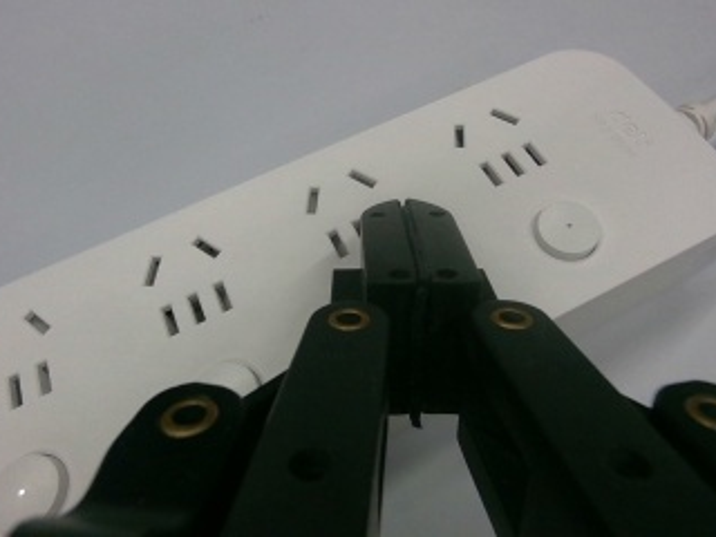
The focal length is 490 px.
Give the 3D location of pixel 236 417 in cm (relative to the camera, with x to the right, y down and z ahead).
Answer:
(-1.6, 1.9, 6.3)

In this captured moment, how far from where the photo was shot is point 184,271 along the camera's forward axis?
11.8cm

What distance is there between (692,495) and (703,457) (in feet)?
0.034

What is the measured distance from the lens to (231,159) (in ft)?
0.569

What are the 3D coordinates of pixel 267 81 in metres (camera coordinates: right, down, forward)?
(-0.035, -0.073, 0.190)

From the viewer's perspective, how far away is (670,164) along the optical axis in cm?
11.8

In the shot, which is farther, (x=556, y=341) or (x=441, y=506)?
(x=441, y=506)

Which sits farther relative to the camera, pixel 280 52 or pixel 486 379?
pixel 280 52

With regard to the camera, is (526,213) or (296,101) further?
(296,101)

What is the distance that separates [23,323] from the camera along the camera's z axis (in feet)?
0.379

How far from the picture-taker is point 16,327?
0.115 m

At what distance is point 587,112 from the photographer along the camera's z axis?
128 mm

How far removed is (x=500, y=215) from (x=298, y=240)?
1.94 inches

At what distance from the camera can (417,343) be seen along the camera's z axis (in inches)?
3.25

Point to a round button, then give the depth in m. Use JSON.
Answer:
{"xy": [567, 231], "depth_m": 0.111}

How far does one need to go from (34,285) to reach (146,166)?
0.069 metres

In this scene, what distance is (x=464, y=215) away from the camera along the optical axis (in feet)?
0.386

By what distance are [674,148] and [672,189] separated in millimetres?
13

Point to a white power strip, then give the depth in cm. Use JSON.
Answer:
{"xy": [175, 258], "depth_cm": 12.0}
